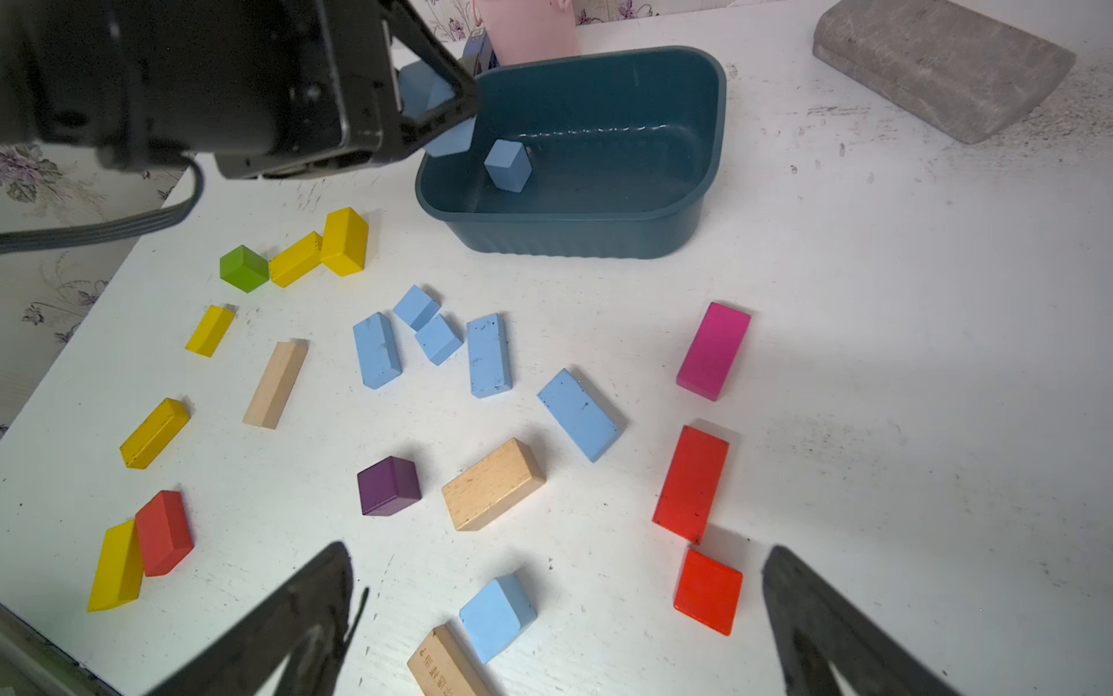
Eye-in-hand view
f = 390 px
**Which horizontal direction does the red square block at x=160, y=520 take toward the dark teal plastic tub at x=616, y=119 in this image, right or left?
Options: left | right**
right

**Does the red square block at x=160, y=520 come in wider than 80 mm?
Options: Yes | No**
No

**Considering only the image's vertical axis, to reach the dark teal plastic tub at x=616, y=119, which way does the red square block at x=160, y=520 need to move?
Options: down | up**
up

